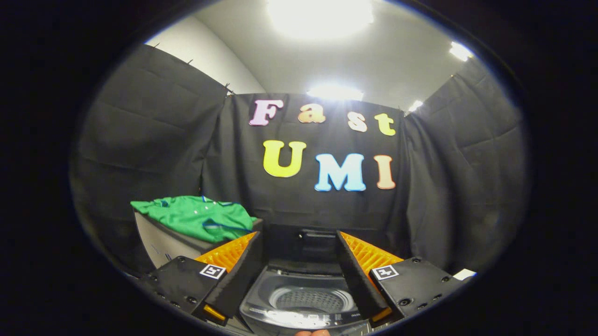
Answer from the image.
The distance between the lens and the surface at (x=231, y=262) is 0.08 meters.
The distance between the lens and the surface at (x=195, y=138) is 0.90 meters.
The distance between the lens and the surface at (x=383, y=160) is 1.06 meters.
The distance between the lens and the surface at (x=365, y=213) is 0.98 meters.
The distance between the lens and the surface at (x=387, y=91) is 1.87 meters.
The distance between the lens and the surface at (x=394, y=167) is 1.05 meters.
